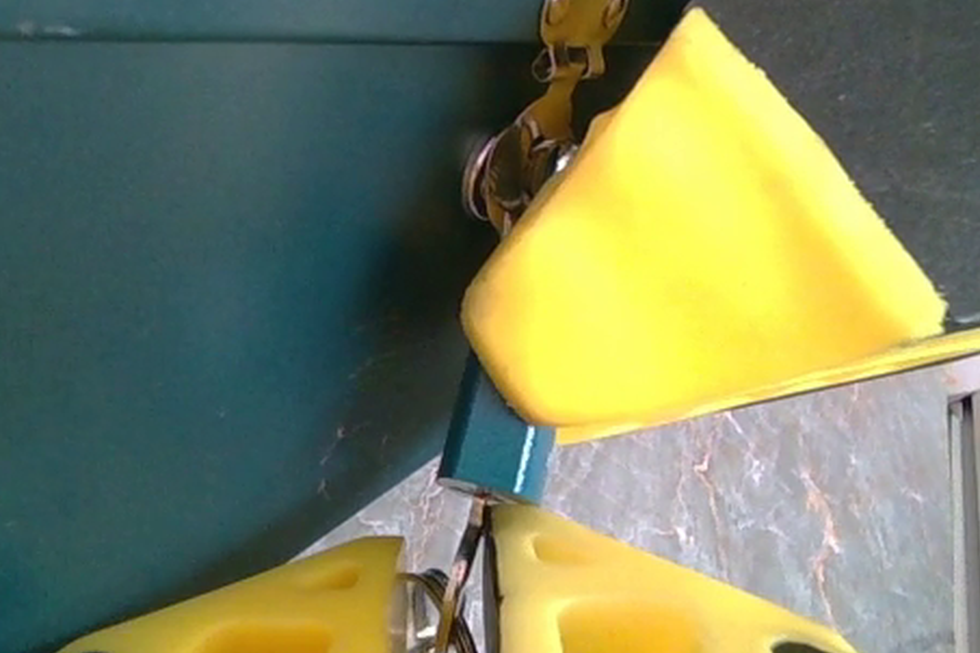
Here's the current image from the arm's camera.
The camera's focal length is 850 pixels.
Tool tip up/down in camera frame to the metal hasp at pixel <557, 74> - up
TCP lateral offset to the tiny teal padlock at pixel <496, 452> - 0.005 metres to the right
fingertip distance (the dark tin box at pixel <76, 258>) - 0.058 metres
sideways offset of the metal hasp at pixel <557, 74> from fingertips - 0.012 metres to the right
the metal hasp at pixel <557, 74> approach-axis distance ahead of gripper - 0.025 metres
